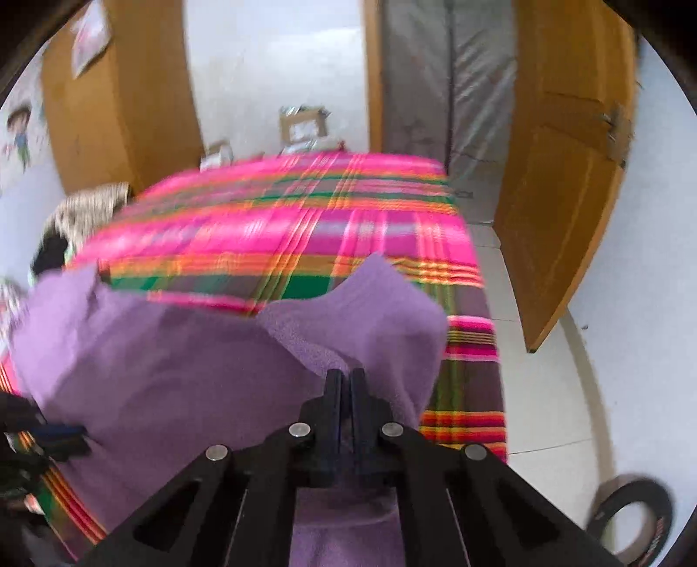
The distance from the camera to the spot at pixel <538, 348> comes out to 36.3 inches.
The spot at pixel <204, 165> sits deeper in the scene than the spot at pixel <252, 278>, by 37.5 inches.
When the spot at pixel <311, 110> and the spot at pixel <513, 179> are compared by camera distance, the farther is the spot at pixel <513, 179>.
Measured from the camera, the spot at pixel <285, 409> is 5.6 inches away.
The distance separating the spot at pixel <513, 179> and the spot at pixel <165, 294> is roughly 64.6 inches.
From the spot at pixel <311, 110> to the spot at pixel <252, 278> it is 44.8 inches.
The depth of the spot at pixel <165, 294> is 9.3 inches.
